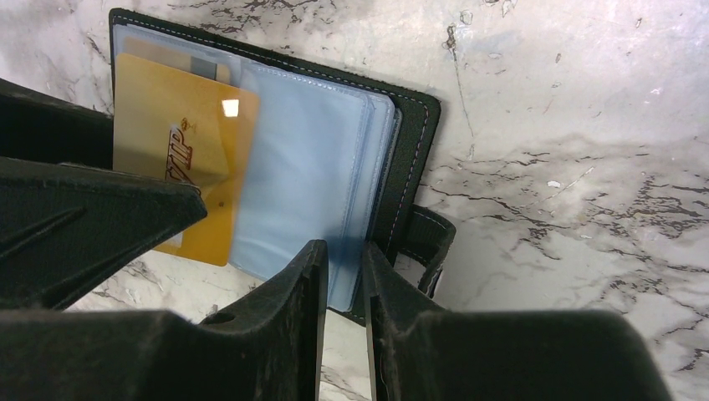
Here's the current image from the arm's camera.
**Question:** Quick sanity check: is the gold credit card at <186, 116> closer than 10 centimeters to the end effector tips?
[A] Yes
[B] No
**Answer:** A

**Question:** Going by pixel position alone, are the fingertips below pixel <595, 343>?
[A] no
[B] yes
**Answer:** A

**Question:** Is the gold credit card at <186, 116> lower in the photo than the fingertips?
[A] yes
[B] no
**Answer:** B

